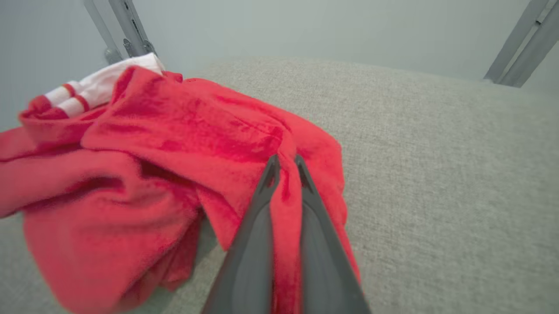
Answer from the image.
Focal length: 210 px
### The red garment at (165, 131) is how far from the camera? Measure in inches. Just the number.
3.9

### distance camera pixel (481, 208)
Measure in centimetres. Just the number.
11.0

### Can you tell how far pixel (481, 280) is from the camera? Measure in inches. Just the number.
3.5

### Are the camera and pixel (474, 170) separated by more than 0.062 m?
yes

